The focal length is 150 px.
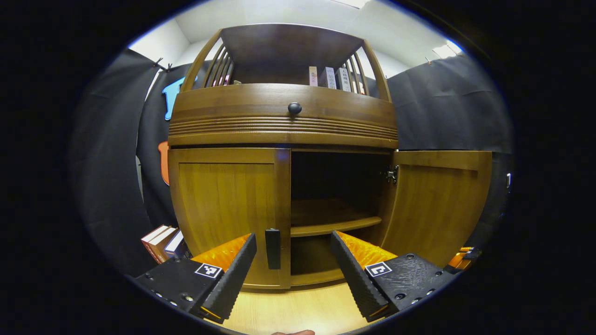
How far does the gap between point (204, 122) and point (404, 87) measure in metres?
1.27

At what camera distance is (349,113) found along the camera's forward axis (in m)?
0.30

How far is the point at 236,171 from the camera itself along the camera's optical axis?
0.869ft

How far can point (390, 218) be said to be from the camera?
303 millimetres

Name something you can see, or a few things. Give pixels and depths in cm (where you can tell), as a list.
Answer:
- shelf (333, 225): 32.9 cm
- round knob (294, 108): 26.3 cm
- shoe cabinet (284, 125): 27.3 cm
- light wooden table (298, 309)

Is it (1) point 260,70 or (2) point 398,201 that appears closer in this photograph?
(2) point 398,201

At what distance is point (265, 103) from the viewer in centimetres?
26.3

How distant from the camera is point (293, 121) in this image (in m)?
0.28

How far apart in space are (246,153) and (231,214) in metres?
0.15

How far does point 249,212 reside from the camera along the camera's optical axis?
0.28m

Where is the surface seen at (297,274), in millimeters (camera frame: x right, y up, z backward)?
(3, -380, -355)

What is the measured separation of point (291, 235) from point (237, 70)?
32.44 inches

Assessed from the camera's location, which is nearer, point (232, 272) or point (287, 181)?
point (232, 272)

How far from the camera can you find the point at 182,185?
0.24 m

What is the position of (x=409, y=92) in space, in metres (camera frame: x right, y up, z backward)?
(0.826, 0.634, -0.718)

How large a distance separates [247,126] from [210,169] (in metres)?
0.12

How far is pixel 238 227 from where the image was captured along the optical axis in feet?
0.93

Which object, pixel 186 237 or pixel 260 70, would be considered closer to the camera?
pixel 186 237
